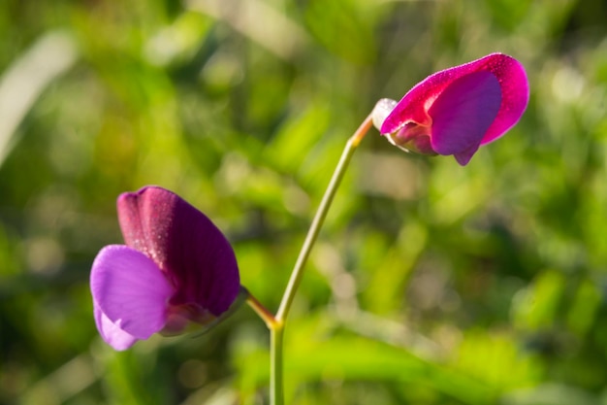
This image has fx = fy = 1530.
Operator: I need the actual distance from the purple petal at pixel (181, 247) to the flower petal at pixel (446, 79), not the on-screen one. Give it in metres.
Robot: 0.039 m
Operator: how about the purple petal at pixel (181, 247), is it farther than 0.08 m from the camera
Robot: Yep
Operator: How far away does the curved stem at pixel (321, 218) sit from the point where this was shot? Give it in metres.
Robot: 0.191 m
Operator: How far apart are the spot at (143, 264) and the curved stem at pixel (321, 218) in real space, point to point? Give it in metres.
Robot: 0.024 m
